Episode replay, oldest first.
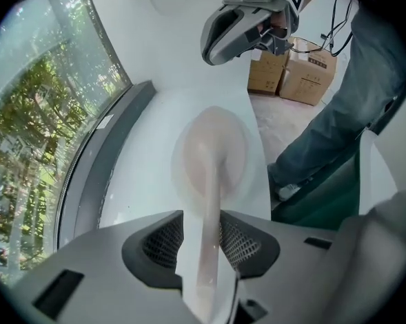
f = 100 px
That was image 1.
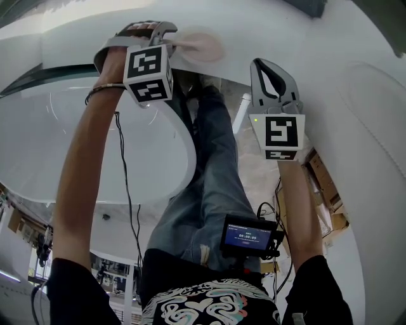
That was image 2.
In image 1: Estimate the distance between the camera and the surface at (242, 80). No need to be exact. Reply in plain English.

About 0.24m.

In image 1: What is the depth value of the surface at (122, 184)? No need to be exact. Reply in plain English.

It's 0.16m away.

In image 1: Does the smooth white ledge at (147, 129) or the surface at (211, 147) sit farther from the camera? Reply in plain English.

It would be the smooth white ledge at (147, 129).

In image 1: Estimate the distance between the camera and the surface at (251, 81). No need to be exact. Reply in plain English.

It's roughly 0.89m from the lens.

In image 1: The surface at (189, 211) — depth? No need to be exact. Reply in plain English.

The camera is 0.13m from the surface at (189, 211).

